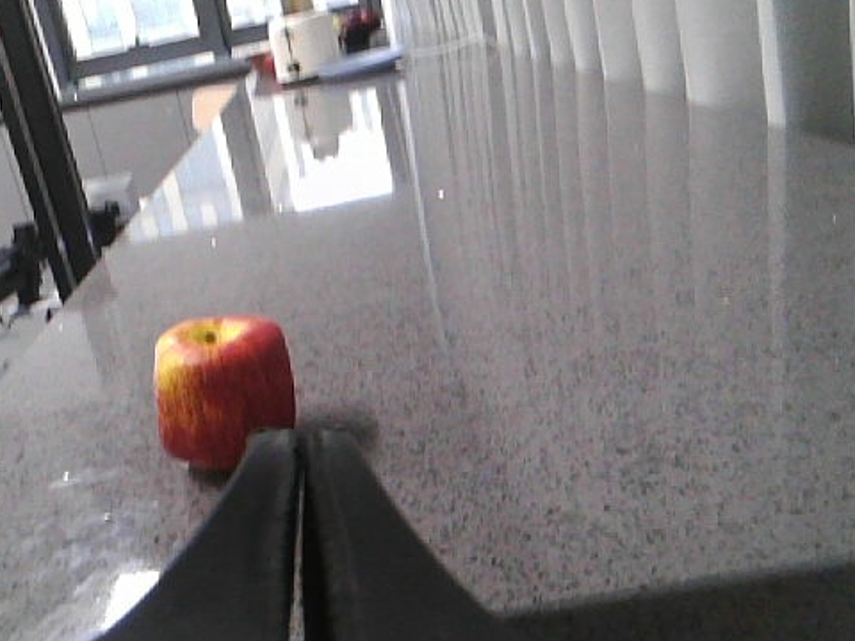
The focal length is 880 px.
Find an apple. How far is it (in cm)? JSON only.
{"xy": [223, 373], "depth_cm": 38.5}
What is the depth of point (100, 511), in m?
0.397
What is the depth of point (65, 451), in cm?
46.6
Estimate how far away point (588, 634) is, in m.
0.291
